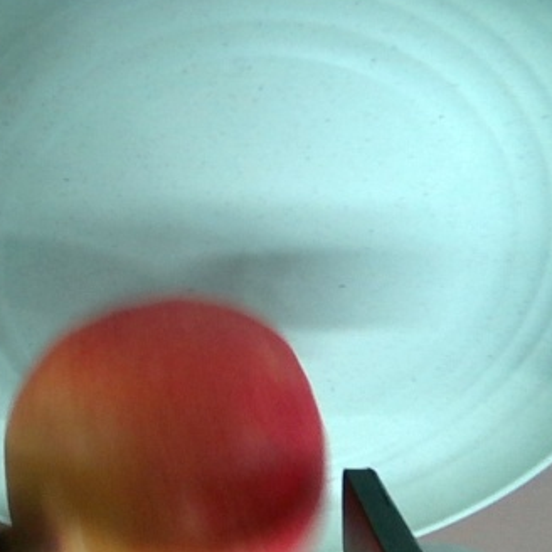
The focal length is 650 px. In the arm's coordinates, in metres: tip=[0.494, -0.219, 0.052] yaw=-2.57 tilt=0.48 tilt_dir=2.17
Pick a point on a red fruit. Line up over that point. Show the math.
Red fruit: at (165, 440)
Going straight down, the gripper lands at: (151, 487)
Offset right in the image ~ 0.005 m
Offset up in the image ~ 0.026 m
Image right, in the arm's axes = (cos(yaw), sin(yaw)) = (cos(-2.57), sin(-2.57)) = (-0.841, -0.541)
Image up, in the arm's axes = (-sin(yaw), cos(yaw)) = (0.541, -0.841)
Move = offset right * image right + offset up * image up = 0.005 * (-0.841, -0.541) + 0.026 * (0.541, -0.841) = (0.010, -0.025) m
Goal = tip + move = (0.494, -0.219) + (0.010, -0.025) = (0.504, -0.244) m
Distance to move = sqrt(0.010**2 + (-0.025)**2) = 0.027 m
Lined up to begin with (within 0.02 m)? 0.027 >= 0.02, so no
